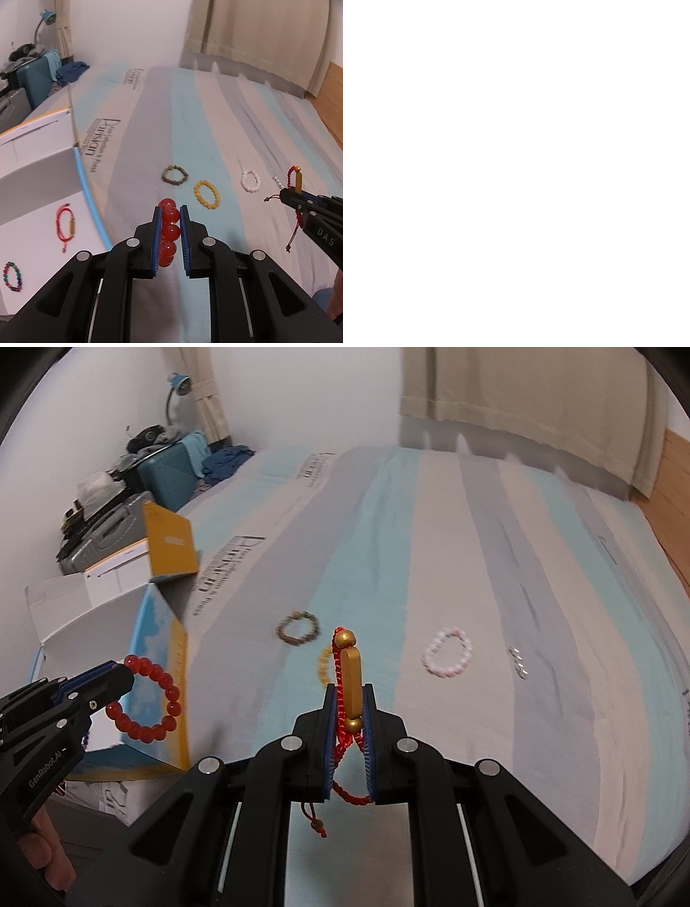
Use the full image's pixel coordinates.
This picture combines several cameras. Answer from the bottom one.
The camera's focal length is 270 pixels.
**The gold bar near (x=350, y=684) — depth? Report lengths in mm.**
100 mm

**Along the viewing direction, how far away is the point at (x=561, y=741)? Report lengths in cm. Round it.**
23 cm

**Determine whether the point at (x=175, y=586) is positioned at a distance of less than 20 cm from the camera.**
no

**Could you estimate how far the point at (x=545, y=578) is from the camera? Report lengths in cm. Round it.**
42 cm

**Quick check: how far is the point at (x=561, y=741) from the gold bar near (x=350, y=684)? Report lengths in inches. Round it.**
12 in

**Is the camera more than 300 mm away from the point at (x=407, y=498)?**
yes

